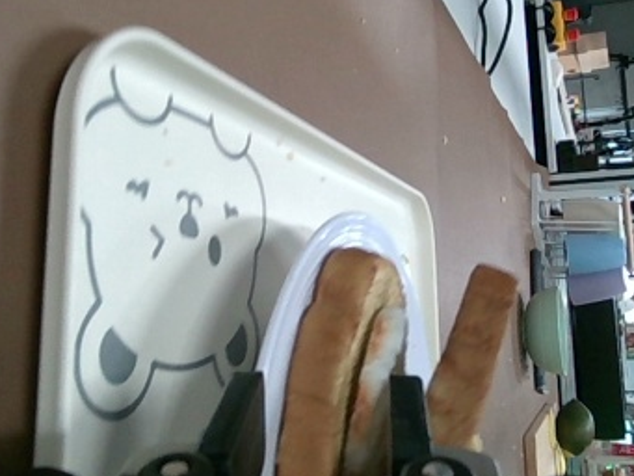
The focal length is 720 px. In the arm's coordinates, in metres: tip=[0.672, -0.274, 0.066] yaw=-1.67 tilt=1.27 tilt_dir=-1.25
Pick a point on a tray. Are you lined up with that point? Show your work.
Tray: pixel (190, 192)
Spot straight below the gripper: (77, 439)
Error right in the picture ≈ 0.043 m
Error up in the picture ≈ 0.079 m
Picture right, in the arm's axes = (cos(yaw), sin(yaw)) = (cos(-1.67), sin(-1.67)) = (-0.099, -0.995)
Picture up, in the arm's axes = (-sin(yaw), cos(yaw)) = (0.995, -0.099)
Move = error right × picture right + error up × picture up = 0.043 × (-0.099, -0.995) + 0.079 × (0.995, -0.099) = (0.074, -0.051) m
Goal = tip + move = (0.672, -0.274) + (0.074, -0.051) = (0.746, -0.325) m
Length of the move = √(0.074² + (-0.051)²) = 0.090 m
Lined up (within 0.02 m)? 0.090 ≥ 0.02, so no
